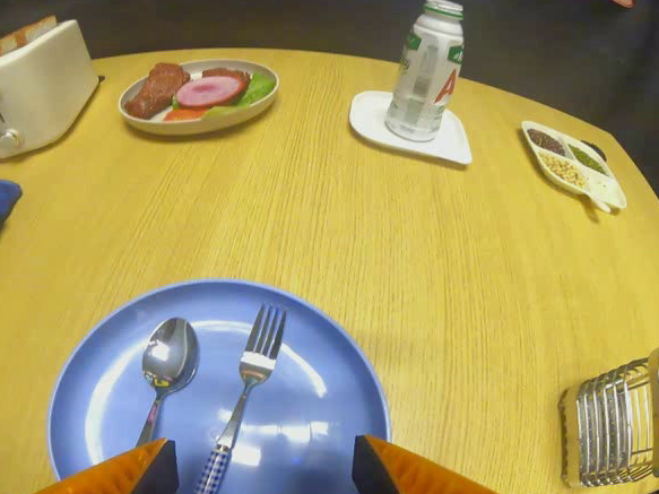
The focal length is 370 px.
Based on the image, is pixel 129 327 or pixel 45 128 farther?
pixel 45 128

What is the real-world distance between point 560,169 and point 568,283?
0.19 m

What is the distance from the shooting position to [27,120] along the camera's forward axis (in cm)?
31.8

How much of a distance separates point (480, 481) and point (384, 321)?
0.15 metres

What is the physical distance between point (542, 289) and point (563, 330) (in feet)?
0.15

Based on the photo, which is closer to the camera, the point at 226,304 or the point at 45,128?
the point at 226,304

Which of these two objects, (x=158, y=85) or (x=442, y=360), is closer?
(x=442, y=360)

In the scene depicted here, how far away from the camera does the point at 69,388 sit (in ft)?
0.57

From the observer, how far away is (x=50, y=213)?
0.31 metres

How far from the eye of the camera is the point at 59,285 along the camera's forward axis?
0.26 m

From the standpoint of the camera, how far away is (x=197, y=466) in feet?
0.57

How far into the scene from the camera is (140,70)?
0.54 metres

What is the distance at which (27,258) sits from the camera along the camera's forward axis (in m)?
0.27

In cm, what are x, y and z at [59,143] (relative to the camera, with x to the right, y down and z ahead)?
(-36.3, -18.6, 40.0)

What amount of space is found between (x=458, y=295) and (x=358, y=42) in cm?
53.8

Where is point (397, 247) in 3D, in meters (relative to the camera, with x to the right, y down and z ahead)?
(0.056, -0.001, 0.305)

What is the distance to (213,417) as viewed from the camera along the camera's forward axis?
197mm
